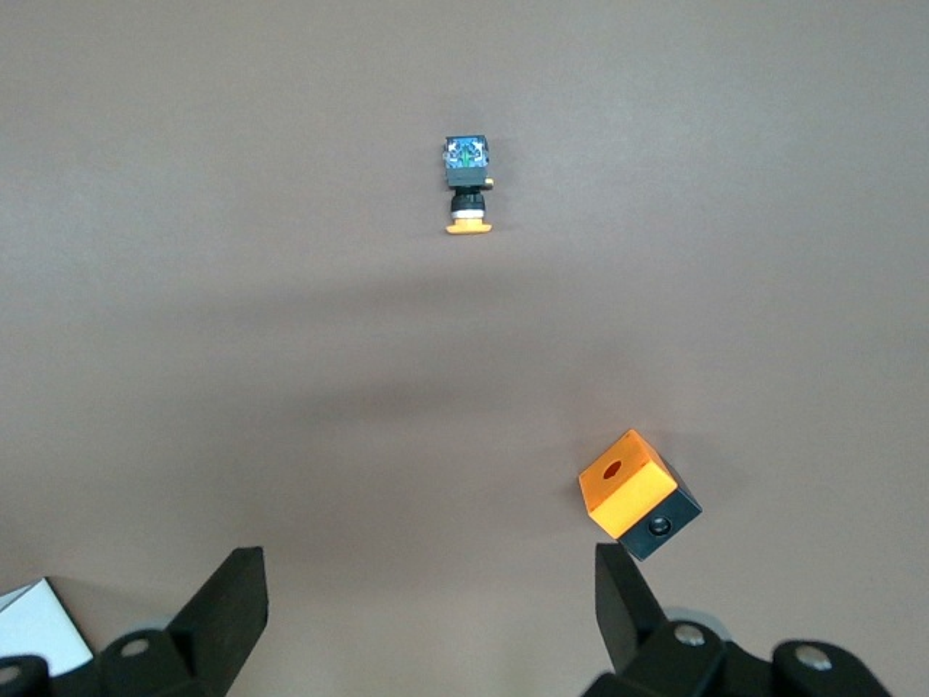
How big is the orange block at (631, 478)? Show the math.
Real size ≈ 7.8 cm
Endpoints: (589, 515), (658, 455)
Size in the image = √((658 − 589)² + (515 − 455)²) = 91 px
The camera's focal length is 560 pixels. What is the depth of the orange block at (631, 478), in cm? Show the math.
Depth = focal length × real size / size in the image = 560 × 7.8 / 91 = 48.0 cm
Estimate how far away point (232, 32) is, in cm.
47.2
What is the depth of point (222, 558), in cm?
59.3
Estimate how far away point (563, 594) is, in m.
0.578
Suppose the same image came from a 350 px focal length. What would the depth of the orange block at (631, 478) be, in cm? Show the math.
Depth = focal length × real size / size in the image = 350 × 7.8 / 91 = 30.0 cm
